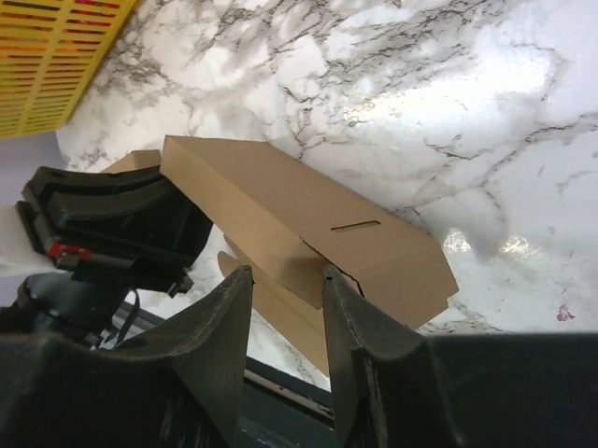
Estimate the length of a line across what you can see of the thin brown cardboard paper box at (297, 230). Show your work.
True size ≈ 18.6 cm
Edges: (162, 154), (440, 311)
Apparent size = √((440 − 162)² + (311 − 154)²) = 319 px
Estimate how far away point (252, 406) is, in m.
0.394
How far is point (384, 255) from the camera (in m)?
0.167
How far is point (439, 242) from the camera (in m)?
0.213
